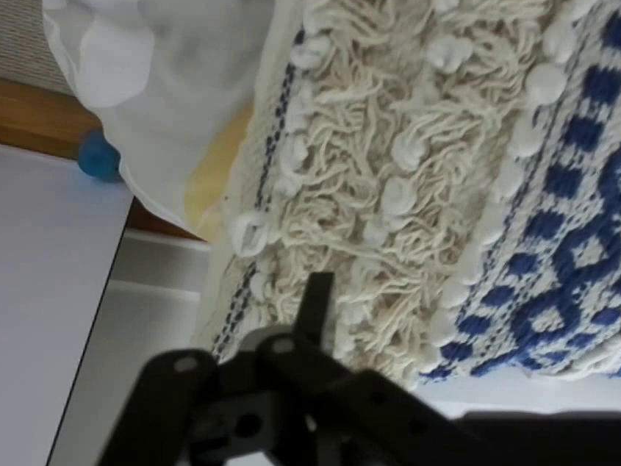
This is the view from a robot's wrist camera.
1. Estimate how far the pillow seen at column 379, row 151 lies from point column 608, row 254 in the physical scene. [mm] No need to be exact.
132
2. please estimate depth for point column 267, row 228
[mm] No need to be exact.
236
3. distance camera the pillow seen at column 379, row 151
[mm] No need to be exact.
218
4. Between point column 223, row 448 and point column 35, row 180, which is at greater depth?
point column 35, row 180
5. Based on this photo, what's the distance between point column 35, row 180 and point column 267, row 228 in mm? No need to be exact.
878
6. I'd like the distance from the camera to point column 608, row 254. [mm] No need to be exact.
252
7. What's the difference between how far point column 583, row 210 is and how far point column 579, row 442 is from the camera in mm? No need to be exact.
151
8. Need depth of point column 495, row 1 from the camera. [mm] No need to be exact.
188
